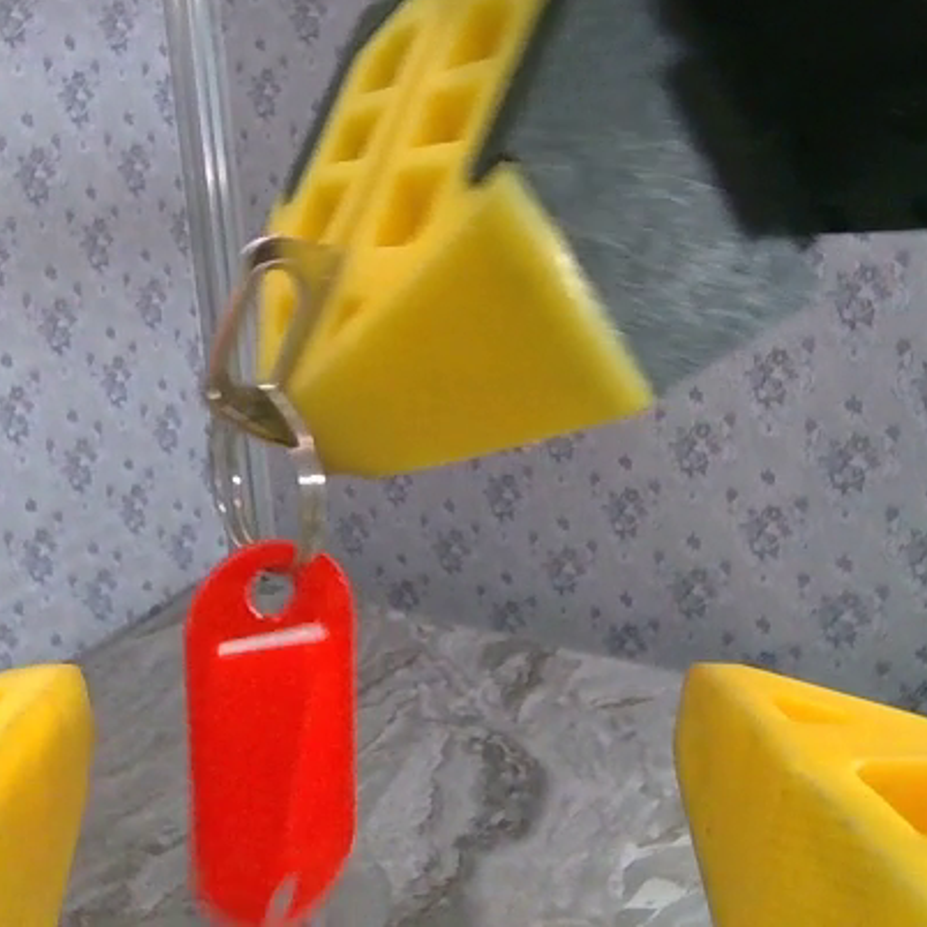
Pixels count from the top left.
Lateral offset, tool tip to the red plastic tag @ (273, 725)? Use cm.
left by 1.2
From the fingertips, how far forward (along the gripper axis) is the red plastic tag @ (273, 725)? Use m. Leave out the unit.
0.006
